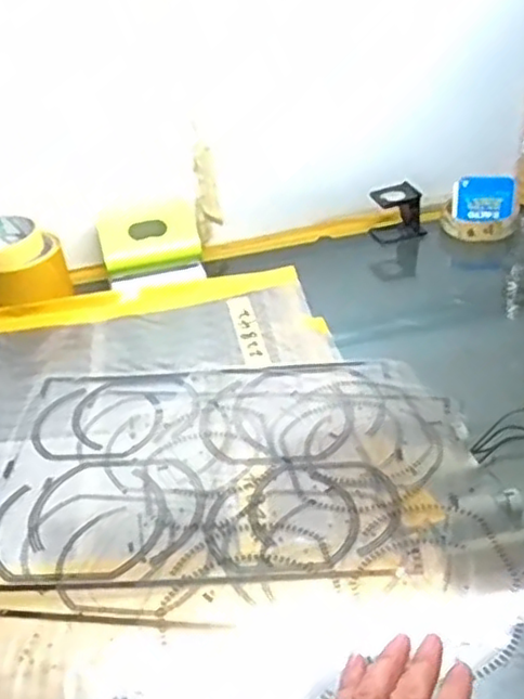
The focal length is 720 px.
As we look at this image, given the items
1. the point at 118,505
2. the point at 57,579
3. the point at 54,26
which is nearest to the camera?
the point at 57,579

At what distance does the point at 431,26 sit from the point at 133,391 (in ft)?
1.856

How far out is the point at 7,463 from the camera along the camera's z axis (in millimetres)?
541

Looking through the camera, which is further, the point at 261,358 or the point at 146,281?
the point at 146,281

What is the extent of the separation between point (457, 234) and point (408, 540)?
48.4cm

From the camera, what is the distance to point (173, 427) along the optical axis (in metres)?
0.563

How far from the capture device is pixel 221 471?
1.690ft

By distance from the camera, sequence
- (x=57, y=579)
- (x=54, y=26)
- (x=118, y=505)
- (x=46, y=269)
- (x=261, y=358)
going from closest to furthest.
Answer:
(x=57, y=579)
(x=118, y=505)
(x=261, y=358)
(x=46, y=269)
(x=54, y=26)

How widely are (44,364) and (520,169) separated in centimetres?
60.8

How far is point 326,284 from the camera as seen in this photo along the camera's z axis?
0.902 m

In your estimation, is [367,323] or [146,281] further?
[367,323]

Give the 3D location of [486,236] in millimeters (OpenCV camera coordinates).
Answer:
(251, -124, 813)

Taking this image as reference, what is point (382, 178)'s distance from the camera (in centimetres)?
103.8

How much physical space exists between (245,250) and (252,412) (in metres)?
0.326

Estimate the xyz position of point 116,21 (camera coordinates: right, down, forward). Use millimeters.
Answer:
(-165, -370, 878)

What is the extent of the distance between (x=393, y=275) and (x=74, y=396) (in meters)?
0.441

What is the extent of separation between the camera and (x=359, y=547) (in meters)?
0.440

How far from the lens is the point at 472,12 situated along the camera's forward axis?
0.816m

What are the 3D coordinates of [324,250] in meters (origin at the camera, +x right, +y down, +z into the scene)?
(0.075, -0.115, 0.874)

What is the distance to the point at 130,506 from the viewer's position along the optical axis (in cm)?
49.2

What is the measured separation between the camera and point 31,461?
540mm

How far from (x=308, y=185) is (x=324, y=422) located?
0.605 meters

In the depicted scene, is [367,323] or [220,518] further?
[367,323]
